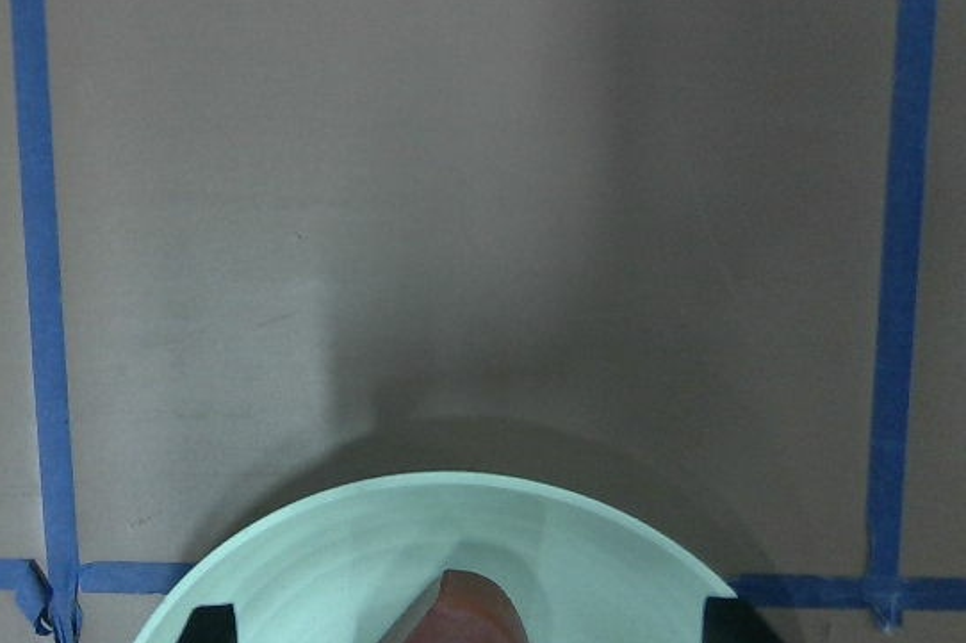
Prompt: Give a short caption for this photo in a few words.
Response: Reddish-brown object on a pale green dish

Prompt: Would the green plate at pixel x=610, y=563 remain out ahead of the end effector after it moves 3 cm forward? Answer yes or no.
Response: Yes.

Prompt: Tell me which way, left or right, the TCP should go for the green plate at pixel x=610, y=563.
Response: right

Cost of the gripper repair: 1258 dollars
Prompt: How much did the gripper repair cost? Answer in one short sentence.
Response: The gripper repair cost 1258 dollars.

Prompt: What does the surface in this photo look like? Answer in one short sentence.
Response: It is a plain grey-brown surface marked with strips of blue tape.

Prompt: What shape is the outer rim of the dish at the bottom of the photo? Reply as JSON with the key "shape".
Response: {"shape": "round"}

